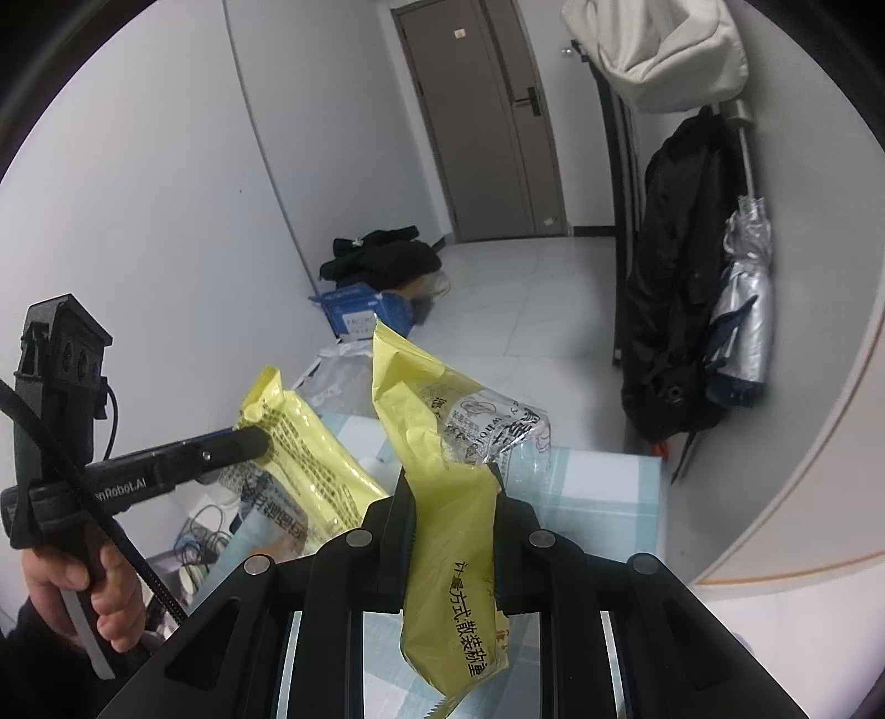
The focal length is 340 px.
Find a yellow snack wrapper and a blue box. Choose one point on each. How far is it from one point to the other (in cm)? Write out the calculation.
Yellow snack wrapper: at (453, 640), depth ≈ 7.3 cm
Blue box: at (352, 308), depth ≈ 131.3 cm
Difference in the image plane ≈ 54.6 cm
Depth difference = 131.3 - 7.3 = 124.0 cm
Distance = √(difference in the image plane² + depth difference²) = √(54.6² + 124.0²) = 135.5 cm
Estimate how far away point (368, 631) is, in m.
0.234
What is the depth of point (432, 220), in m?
2.253
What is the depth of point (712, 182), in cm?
22.4
